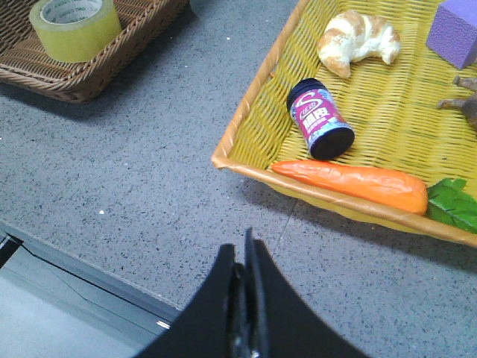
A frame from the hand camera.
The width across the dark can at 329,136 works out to 4.1 cm.
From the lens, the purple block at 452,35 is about 43.9 cm away.
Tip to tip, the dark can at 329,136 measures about 8.7 cm.
